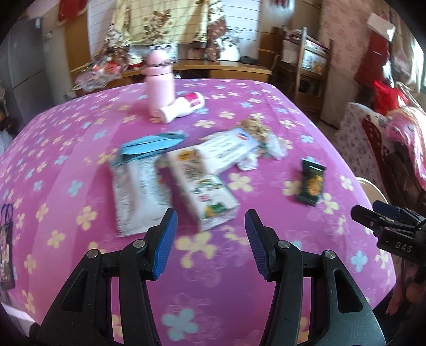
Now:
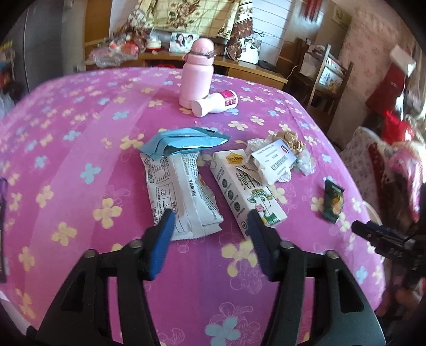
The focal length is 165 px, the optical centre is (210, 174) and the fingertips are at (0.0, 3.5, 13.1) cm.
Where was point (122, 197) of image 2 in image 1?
[98, 203]
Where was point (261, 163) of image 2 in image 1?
[205, 153]
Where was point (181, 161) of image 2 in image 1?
[136, 166]
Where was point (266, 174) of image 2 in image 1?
[208, 164]
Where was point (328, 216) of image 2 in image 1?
[305, 199]
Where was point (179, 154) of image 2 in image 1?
[136, 159]
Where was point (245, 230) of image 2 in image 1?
[197, 221]
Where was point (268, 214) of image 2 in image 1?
[214, 203]
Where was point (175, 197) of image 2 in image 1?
[132, 197]
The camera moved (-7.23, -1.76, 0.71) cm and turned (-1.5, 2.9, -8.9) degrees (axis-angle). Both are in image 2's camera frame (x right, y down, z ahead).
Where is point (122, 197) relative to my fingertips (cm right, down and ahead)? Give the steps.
Match in image 1: (98, 203)
Lens distortion: too large to triangulate
Estimated depth: about 18.7 cm
Right of the camera: about -11.2 cm
Down from the camera: about 3.0 cm
Offset = (right, down, depth) - fingertips = (-11.2, 3.0, 18.7) - (0.0, 3.5, 13.1) = (-11.2, -0.5, 5.6) cm
Between the fingers? no
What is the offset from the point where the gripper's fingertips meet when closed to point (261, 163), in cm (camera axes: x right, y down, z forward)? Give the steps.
Match in image 1: (205, 153)
Lens distortion: small
Without the rotation = (205, 153) rotated by (1.5, -2.9, 8.9) degrees = (200, 147)
Disparity in x = 200 - 261 = -61 px
Pixels from centre = 200 - 210 = -10 px
Depth = (focal length * move right - pixels from centre * move ahead) / disparity = (165 * (-7.23) - (-10) * 0.71) / (-61) = (-1192.95 - (-7.1)) / (-61) = -1185.85 / (-61) = 19.4 cm
Right of the camera: about 6.2 cm
Down from the camera: about -1.4 cm
Offset = (right, down, depth) - fingertips = (6.2, -1.4, 19.4) - (0.0, 3.5, 13.1) = (6.2, -4.9, 6.3) cm
Between the fingers? no
